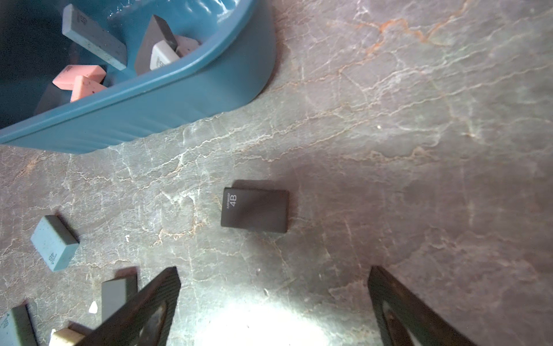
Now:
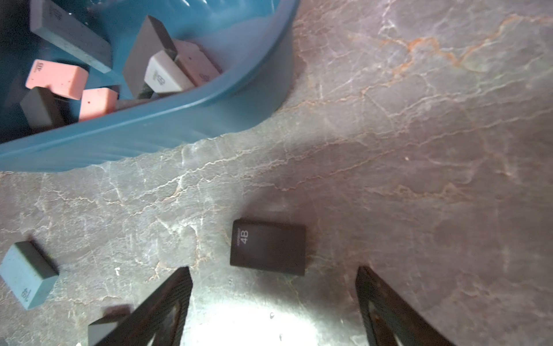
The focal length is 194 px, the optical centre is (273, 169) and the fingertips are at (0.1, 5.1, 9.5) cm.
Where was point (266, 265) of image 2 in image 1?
[252, 225]
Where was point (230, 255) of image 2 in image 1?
[221, 217]
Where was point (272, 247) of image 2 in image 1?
[257, 209]
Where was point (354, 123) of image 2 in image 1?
[332, 98]
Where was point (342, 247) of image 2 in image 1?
[320, 209]
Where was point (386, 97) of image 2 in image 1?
[360, 74]
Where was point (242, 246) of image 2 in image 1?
[231, 209]
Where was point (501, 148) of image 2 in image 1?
[466, 112]
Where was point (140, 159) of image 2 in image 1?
[148, 141]
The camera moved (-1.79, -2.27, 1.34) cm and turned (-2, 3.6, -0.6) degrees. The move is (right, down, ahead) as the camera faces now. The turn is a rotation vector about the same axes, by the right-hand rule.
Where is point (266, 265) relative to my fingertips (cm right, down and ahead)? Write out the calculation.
Same point in image 1: (252, 225)
Lens distortion: small
Without the rotation = (252, 225) rotated by (2, -3.6, 0.6) degrees = (239, 218)
Parallax in y = 218 - 265 = -47 px
Pixels from centre = 218 - 169 = 49 px
Depth = (focal length * move down - pixels from centre * move ahead) / parallax = (194 * (-2.27) - 49 * 1.34) / (-47) = (-440.38 - 65.66) / (-47) = -506.04 / (-47) = 10.8 cm
Right of the camera: about -0.4 cm
Down from the camera: about 5.0 cm
From the fingertips = (right, down, depth) - fingertips = (-0.4, 5.0, 10.8) - (0.1, 5.1, 9.5) = (-0.5, -0.1, 1.3) cm
Between the fingers? maybe
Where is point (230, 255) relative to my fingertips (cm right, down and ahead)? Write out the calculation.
Same point in image 1: (221, 217)
Lens distortion: small
Without the rotation = (221, 217) rotated by (2, -3.6, 0.6) degrees = (208, 210)
Parallax in y = 210 - 255 = -45 px
Pixels from centre = 210 - 169 = 41 px
Depth = (focal length * move down - pixels from centre * move ahead) / parallax = (194 * (-2.27) - 41 * 1.34) / (-45) = (-440.38 - 54.94) / (-45) = -495.32 / (-45) = 11.0 cm
Right of the camera: about -2.4 cm
Down from the camera: about 4.5 cm
From the fingertips = (right, down, depth) - fingertips = (-2.4, 4.5, 11.0) - (0.1, 5.1, 9.5) = (-2.5, -0.6, 1.5) cm
Between the fingers? no
